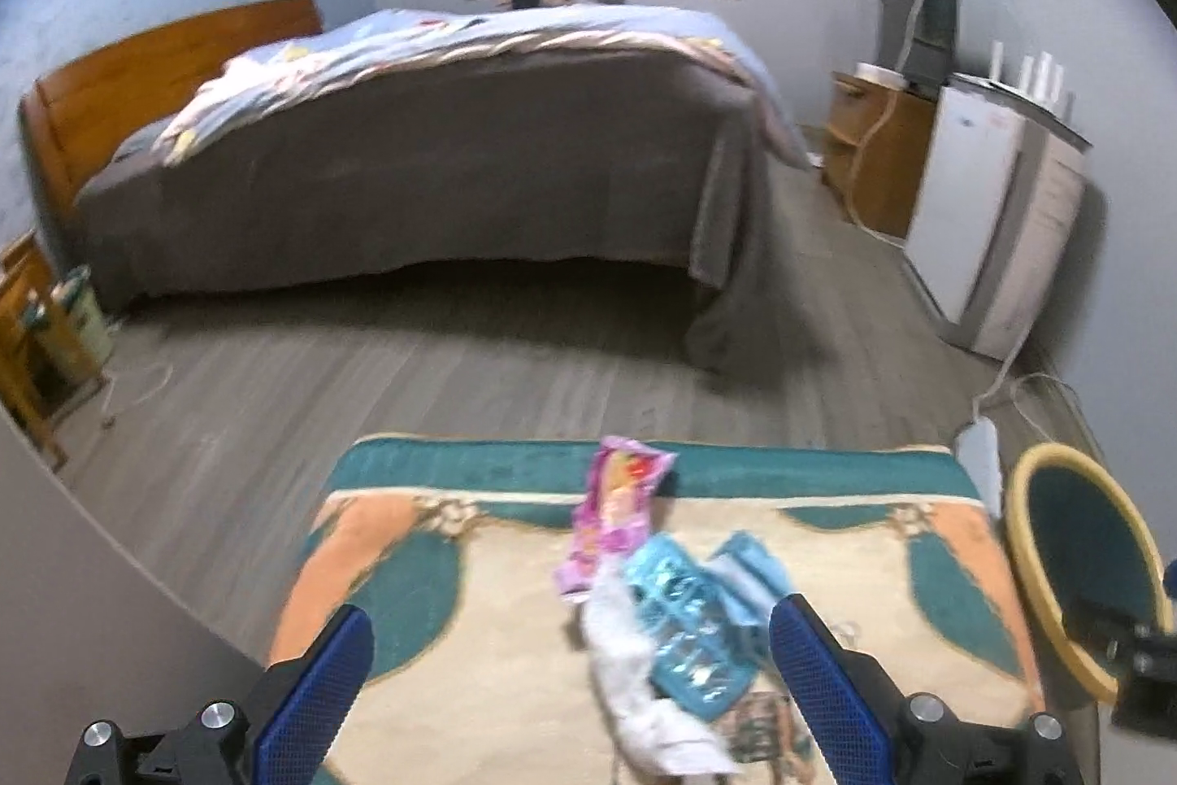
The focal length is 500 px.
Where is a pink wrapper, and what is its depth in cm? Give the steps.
Location: (616, 516)
Opposite edges: (574, 511), (647, 537)
Span in pixels = √((647 − 574)² + (537 − 511)²) = 77 px
Actual span ≈ 4.5 cm
Depth = focal length × actual span ÷ span in pixels = 500 × 4.5 ÷ 77 = 29.2 cm
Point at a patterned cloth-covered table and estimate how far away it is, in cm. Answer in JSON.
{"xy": [492, 744], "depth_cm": 23.1}
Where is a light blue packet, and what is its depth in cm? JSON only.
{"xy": [753, 573], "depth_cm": 25.1}
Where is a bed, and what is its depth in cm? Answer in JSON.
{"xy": [427, 142], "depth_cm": 65.6}
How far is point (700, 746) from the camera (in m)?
0.200
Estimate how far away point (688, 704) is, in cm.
23.6
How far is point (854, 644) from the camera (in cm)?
25.3
